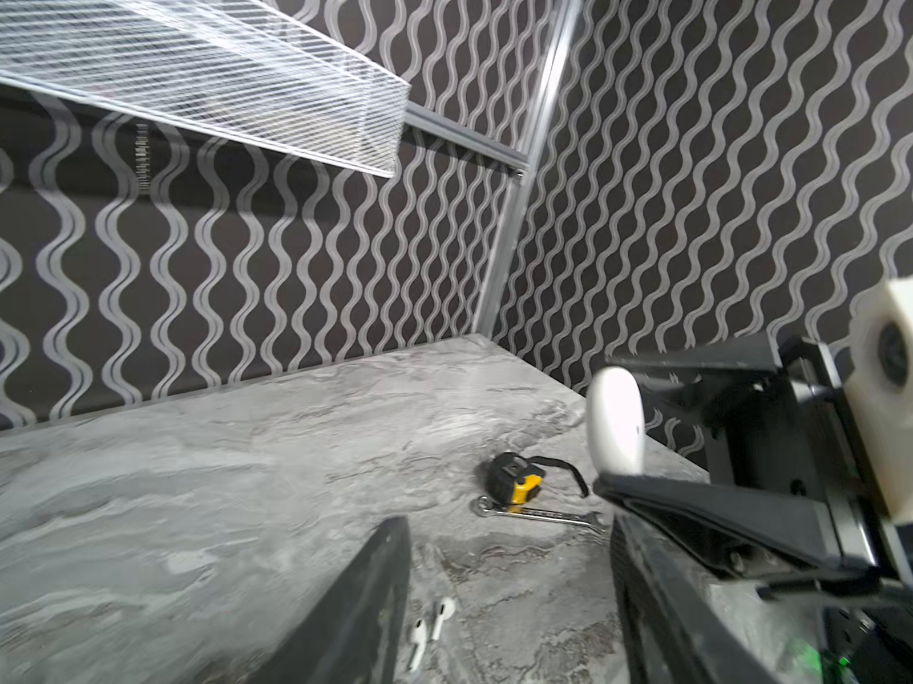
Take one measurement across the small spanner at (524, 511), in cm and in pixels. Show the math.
Real size ≈ 17.3 cm
Opposite edges: (470, 504), (602, 523)
Size in the image = √((602 - 470)² + (523 - 504)²) = 133 px
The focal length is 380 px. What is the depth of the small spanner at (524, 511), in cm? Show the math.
Depth = focal length × real size / size in the image = 380 × 17.3 / 133 = 49.4 cm
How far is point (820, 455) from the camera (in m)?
0.150
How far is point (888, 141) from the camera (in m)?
0.541
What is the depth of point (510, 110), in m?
0.811
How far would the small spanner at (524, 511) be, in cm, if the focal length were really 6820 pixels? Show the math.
Depth = focal length × real size / size in the image = 6820 × 17.3 / 133 = 887.1 cm
